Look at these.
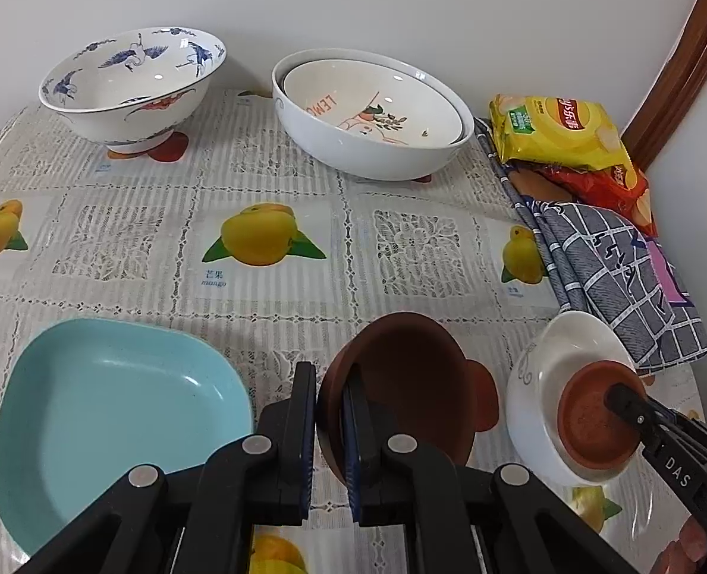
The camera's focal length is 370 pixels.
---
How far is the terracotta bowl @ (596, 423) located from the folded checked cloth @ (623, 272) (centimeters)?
22.1 cm
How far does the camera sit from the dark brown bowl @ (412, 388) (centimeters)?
12.7 cm
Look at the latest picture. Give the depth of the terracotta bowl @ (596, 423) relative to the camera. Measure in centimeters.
18.7 cm
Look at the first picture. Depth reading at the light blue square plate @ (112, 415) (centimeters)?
16.5 cm
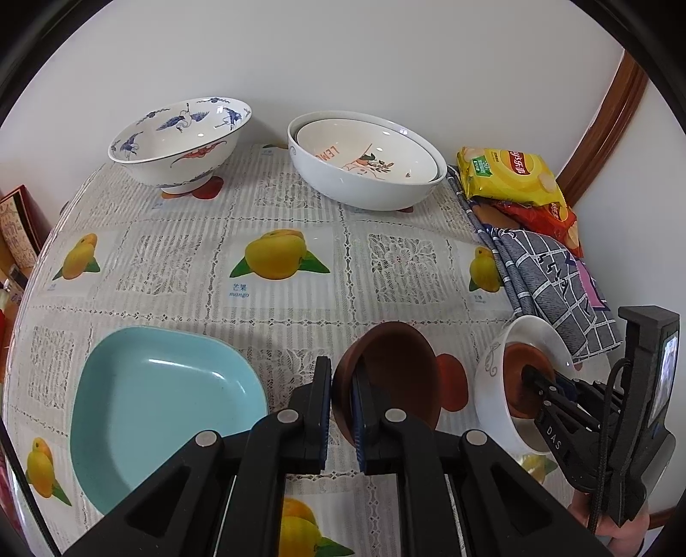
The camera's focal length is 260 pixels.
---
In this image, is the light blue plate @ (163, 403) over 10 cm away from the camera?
yes
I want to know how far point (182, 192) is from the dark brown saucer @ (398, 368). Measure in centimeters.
30.6 cm
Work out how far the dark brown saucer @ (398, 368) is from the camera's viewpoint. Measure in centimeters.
12.7 cm
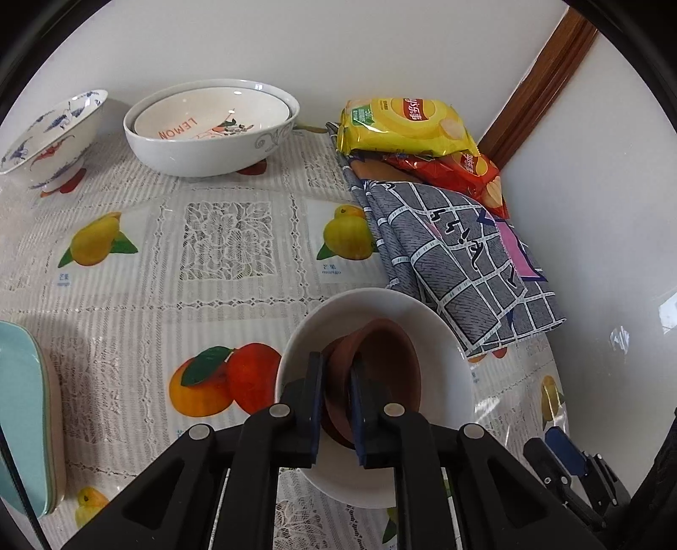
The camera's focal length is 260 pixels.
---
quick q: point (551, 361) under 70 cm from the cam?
yes
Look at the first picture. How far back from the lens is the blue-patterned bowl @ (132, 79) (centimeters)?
29.7 cm
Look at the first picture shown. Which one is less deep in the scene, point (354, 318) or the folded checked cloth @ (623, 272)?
point (354, 318)
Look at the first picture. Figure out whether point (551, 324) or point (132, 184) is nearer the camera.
point (551, 324)
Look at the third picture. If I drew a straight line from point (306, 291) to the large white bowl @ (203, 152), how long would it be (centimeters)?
14.9 cm
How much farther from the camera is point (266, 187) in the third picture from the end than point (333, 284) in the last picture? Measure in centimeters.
8.1 cm
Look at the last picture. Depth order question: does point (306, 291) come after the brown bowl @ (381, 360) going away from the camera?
yes
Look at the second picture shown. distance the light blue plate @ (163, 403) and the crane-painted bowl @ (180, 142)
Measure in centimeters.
33.8 cm
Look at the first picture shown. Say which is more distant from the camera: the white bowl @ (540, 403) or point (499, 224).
point (499, 224)
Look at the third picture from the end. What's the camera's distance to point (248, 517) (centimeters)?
6.0 cm
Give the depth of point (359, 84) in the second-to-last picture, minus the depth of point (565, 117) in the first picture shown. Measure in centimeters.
-6.7 cm
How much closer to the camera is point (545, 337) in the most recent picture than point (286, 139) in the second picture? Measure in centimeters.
6.3 cm
